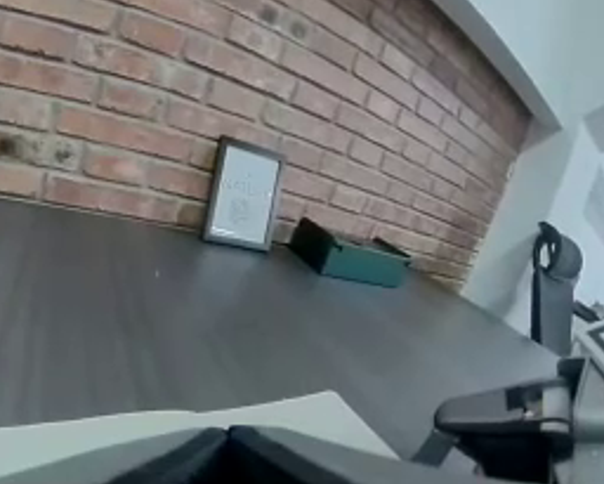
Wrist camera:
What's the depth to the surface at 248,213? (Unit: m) 0.698 meters
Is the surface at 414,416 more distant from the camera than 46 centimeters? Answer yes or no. No
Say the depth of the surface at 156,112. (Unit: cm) 56.8 centimeters
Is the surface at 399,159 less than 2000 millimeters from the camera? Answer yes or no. Yes
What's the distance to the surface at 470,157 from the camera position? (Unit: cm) 113.6 centimeters
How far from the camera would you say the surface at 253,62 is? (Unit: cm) 63.5 centimeters
